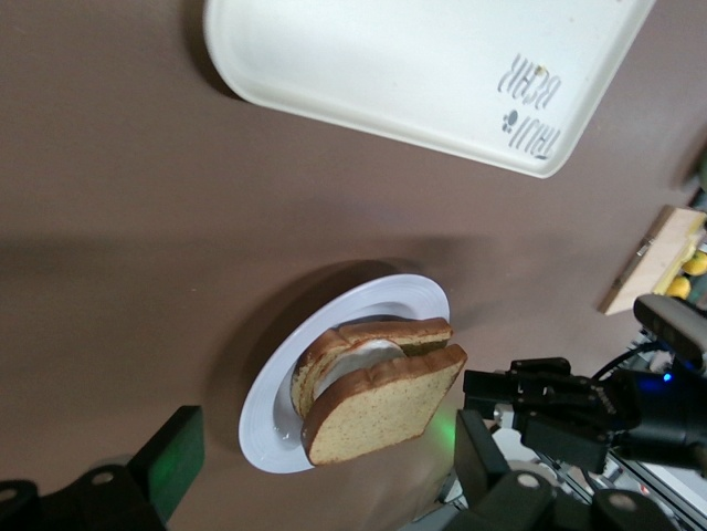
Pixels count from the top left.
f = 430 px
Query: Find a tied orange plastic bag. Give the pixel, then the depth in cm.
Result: not in the image
Query: Point to a plate, then give the depth in cm.
Result: (264, 433), 34 cm
